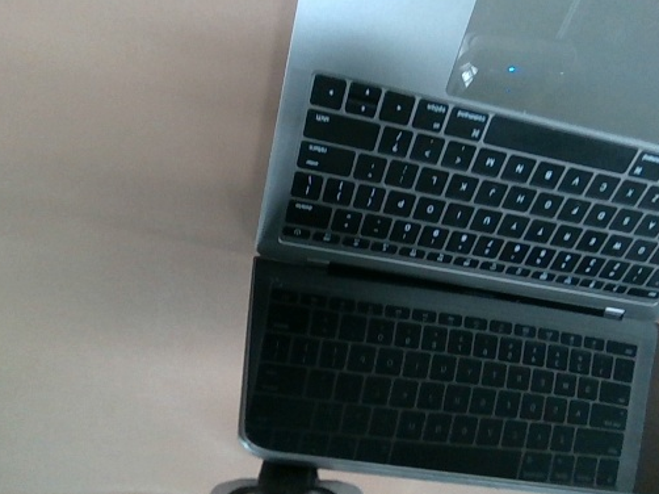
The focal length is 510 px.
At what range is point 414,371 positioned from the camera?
0.287 metres

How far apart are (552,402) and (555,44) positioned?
0.196 m

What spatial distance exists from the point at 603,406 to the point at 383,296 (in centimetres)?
14.5

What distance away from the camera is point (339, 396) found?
0.852 feet

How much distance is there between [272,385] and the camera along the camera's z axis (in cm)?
25.3

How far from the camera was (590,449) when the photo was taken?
10.51 inches

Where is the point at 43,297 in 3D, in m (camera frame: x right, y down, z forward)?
(-0.193, 0.034, 0.339)

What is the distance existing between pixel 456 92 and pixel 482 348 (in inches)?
6.05

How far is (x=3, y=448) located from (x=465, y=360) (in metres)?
0.390

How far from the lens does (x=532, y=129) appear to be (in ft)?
0.946

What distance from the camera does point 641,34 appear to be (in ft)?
0.866

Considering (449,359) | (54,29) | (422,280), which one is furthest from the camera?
(422,280)

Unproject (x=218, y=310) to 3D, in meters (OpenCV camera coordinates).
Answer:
(-0.077, 0.045, 0.353)

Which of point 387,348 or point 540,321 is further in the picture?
point 540,321

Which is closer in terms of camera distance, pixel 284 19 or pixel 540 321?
pixel 284 19

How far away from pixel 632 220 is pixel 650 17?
0.402 ft

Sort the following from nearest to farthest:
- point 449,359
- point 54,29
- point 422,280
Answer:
point 54,29, point 449,359, point 422,280

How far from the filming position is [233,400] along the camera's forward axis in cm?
40.2

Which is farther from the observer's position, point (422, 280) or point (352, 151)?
point (422, 280)

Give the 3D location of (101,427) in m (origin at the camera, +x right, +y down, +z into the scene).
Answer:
(-0.188, 0.149, 0.411)

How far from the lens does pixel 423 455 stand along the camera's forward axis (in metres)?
0.244

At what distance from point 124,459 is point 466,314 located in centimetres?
32.0

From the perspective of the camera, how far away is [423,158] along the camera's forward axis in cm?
29.4
